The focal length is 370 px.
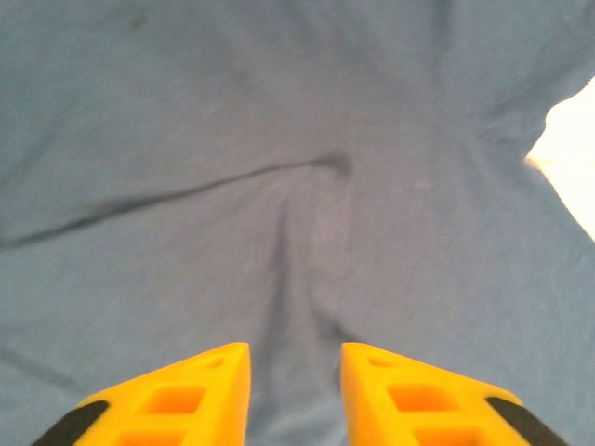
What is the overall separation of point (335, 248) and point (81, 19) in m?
0.163

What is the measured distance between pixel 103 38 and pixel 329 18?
105 mm

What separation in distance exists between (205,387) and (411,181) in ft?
0.570

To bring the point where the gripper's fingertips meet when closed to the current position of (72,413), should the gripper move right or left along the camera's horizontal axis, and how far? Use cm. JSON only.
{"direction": "left", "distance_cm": 3.7}

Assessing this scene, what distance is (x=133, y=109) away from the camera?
0.554ft

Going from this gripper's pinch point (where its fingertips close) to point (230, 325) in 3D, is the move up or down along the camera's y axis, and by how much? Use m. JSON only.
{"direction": "down", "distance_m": 0.022}

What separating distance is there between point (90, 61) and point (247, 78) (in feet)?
0.230

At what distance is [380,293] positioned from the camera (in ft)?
0.731

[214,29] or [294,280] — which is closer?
[214,29]

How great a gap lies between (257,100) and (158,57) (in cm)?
4.9

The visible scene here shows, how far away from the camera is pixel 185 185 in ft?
0.599

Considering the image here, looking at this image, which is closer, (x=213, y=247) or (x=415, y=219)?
(x=213, y=247)

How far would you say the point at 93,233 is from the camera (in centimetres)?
17.8

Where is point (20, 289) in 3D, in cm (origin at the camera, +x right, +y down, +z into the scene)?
(-13.3, 3.2, 17.7)

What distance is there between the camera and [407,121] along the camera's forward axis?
20.0 cm

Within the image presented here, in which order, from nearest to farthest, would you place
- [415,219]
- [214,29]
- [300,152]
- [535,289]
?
[214,29] < [300,152] < [415,219] < [535,289]

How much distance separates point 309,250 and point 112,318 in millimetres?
110

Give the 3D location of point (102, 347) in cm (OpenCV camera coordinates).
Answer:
(-10.1, 6.5, 19.2)

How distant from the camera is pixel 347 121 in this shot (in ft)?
0.633

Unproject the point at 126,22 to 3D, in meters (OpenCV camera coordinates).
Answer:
(-0.073, -0.089, 0.160)

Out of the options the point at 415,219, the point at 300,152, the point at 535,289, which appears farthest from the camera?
the point at 535,289

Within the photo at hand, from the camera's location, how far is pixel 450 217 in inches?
8.71

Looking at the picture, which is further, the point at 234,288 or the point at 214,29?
the point at 234,288

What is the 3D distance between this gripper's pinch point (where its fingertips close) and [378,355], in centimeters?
2.3

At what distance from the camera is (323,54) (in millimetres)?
182

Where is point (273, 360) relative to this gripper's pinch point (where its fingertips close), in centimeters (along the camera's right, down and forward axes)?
(-1.2, 4.6, 12.5)

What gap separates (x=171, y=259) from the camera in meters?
0.190
